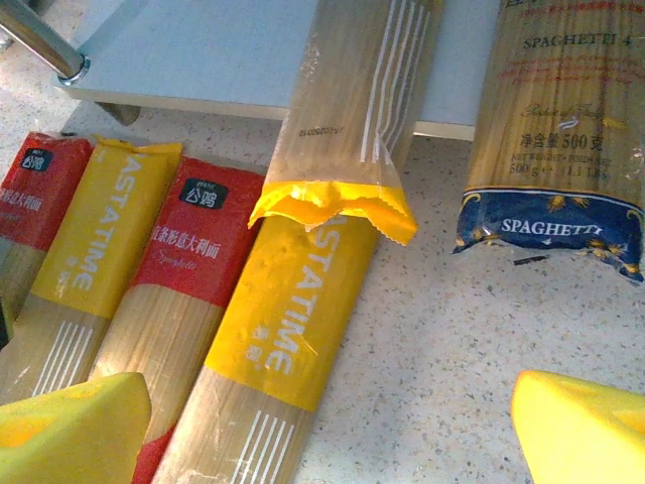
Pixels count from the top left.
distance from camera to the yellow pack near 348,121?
203 millimeters
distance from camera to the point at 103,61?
316 millimeters
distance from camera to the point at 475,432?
233 millimeters
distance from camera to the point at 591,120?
179 millimeters
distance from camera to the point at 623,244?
166 millimeters
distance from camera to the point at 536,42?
199 millimeters
